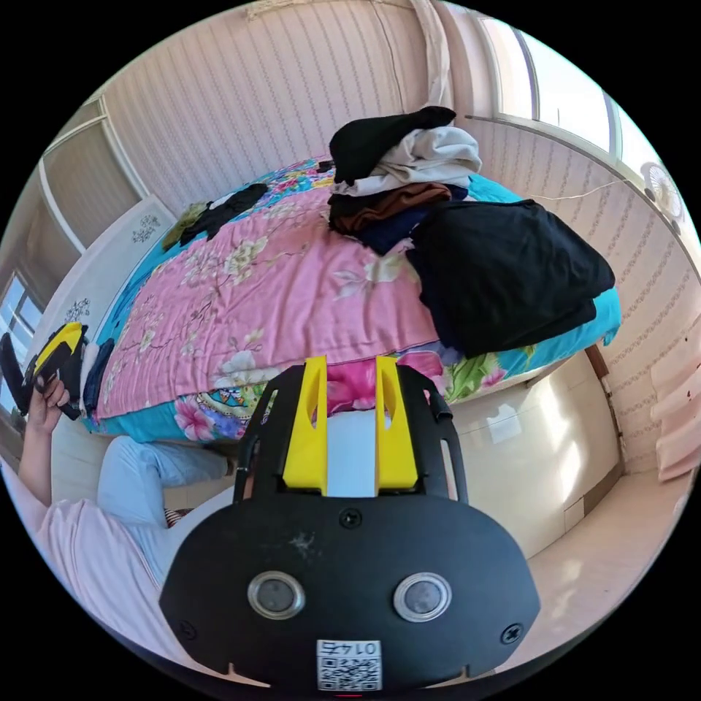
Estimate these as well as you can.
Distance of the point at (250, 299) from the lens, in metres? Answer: Approximately 0.468 metres.
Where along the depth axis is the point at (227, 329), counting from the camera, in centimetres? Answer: Approximately 43.9 centimetres.
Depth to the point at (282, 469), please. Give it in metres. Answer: Approximately 0.061 metres.
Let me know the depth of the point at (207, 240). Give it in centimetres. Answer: Approximately 80.2 centimetres.
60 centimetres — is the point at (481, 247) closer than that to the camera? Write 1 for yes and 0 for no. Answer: 1
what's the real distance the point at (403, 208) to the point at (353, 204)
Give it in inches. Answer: Approximately 4.8 inches.
